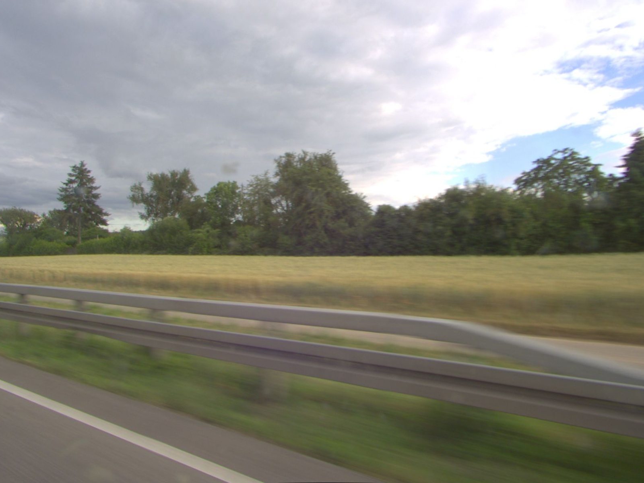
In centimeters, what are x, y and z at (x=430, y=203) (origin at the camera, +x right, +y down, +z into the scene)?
(1005, -341, 3654)

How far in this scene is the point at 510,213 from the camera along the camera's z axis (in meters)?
31.8

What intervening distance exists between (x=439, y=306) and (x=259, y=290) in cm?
778

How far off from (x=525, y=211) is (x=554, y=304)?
22.8 meters

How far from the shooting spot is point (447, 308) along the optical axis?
12.4 metres

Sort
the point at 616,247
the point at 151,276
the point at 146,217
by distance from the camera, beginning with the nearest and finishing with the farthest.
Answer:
the point at 151,276 → the point at 616,247 → the point at 146,217

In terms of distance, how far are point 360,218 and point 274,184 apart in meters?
16.1

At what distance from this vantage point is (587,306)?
10638 millimetres

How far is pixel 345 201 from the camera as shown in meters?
46.2

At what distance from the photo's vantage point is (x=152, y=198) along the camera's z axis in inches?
2912

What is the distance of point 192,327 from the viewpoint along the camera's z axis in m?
11.9

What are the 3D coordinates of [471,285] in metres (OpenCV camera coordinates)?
(4.95, 1.42, 13.04)

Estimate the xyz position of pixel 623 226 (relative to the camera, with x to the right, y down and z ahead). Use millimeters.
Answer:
(21885, -1026, 28515)

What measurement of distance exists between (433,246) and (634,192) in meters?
14.9

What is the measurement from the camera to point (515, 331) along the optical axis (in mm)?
10296

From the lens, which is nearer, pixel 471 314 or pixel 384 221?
pixel 471 314

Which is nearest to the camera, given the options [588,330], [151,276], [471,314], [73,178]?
[588,330]

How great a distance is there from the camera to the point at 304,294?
50.6ft

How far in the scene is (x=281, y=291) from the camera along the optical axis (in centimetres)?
1624

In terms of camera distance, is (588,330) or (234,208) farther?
(234,208)

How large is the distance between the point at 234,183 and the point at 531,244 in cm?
4306

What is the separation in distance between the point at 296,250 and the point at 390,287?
30135mm
